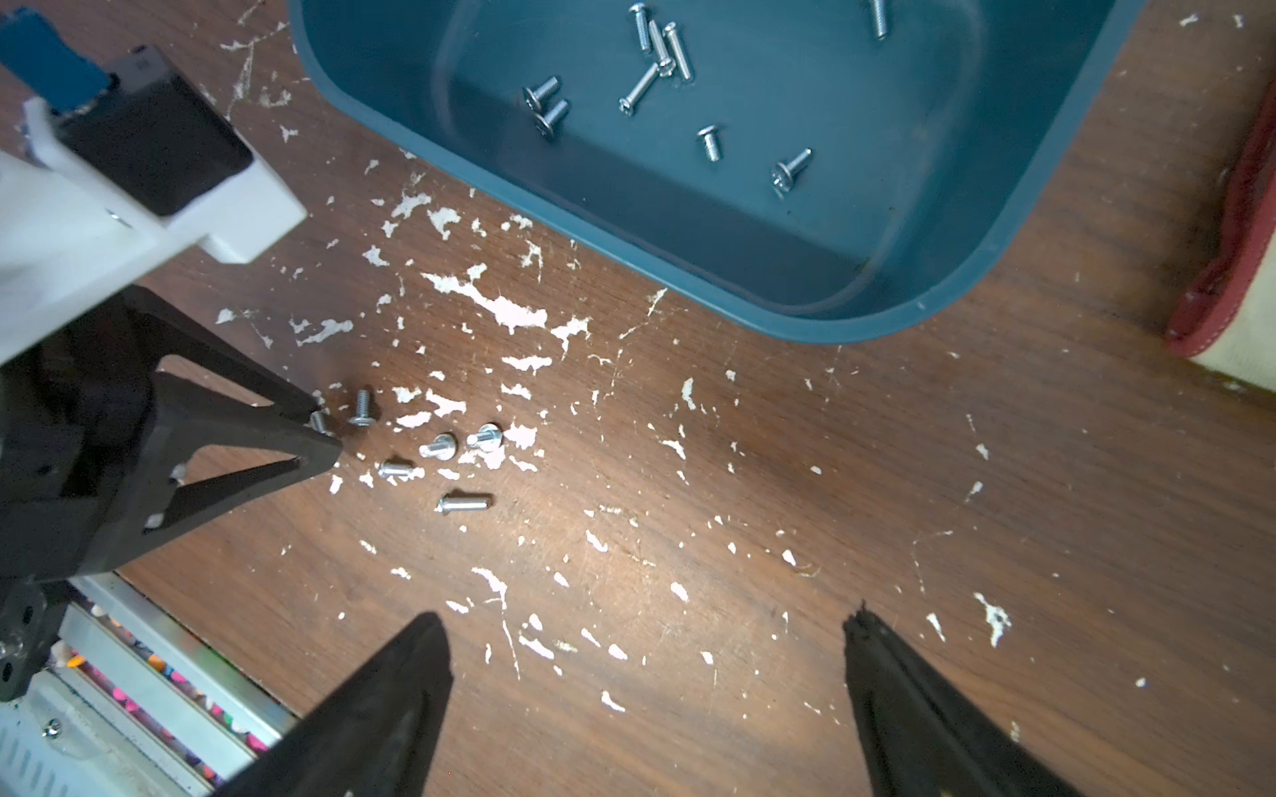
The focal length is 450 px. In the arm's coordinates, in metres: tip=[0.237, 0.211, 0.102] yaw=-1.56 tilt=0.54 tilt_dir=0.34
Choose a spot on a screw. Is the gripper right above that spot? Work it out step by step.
Screw: pixel (786, 170)
Spot straight below the gripper: (687, 527)
Offset right in the picture ≈ 0.039 m
Offset up in the picture ≈ 0.135 m
Picture right, in the arm's axes = (cos(yaw), sin(yaw)) = (cos(-1.56), sin(-1.56)) = (0.011, -1.000)
Picture up, in the arm's axes = (-sin(yaw), cos(yaw)) = (1.000, 0.011)
Move = offset right * picture right + offset up * picture up = 0.039 * (0.011, -1.000) + 0.135 * (1.000, 0.011) = (0.135, -0.038) m
Goal = tip + move = (0.237, 0.211) + (0.135, -0.038) = (0.372, 0.173) m
Distance to move = sqrt(0.135^2 + (-0.038)^2) = 0.140 m
Lined up (within 0.02 m)? 0.140 >= 0.02, so no
